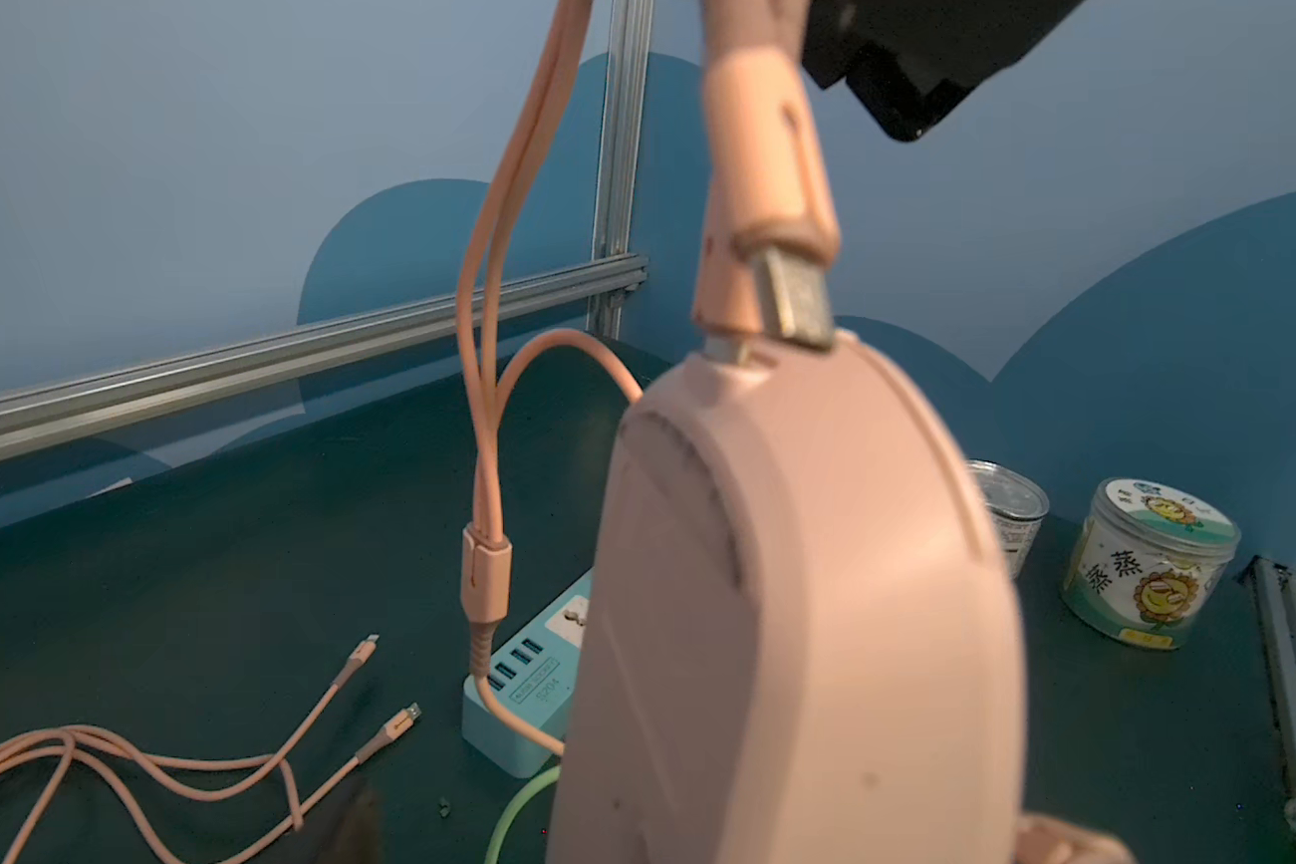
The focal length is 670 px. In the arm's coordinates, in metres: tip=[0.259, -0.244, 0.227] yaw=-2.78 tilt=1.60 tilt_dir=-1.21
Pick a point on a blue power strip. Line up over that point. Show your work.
Blue power strip: at (533, 666)
Going straight down, the gripper lands at: (630, 778)
Offset right in the image ≈ -0.028 m
Offset up in the image ≈ 0.192 m
Image right, in the arm's axes = (cos(yaw), sin(yaw)) = (cos(-2.78), sin(-2.78)) = (-0.935, -0.354)
Image up, in the arm's axes = (-sin(yaw), cos(yaw)) = (0.354, -0.935)
Move = offset right × image right + offset up × image up = -0.028 × (-0.935, -0.354) + 0.192 × (0.354, -0.935) = (0.094, -0.170) m
New position = tip + move = (0.259, -0.244) + (0.094, -0.170) = (0.353, -0.414) m
Length of the move = √(0.094² + (-0.170)²) = 0.194 m
Already lined up (within 0.02 m)? 0.194 ≥ 0.02, so no
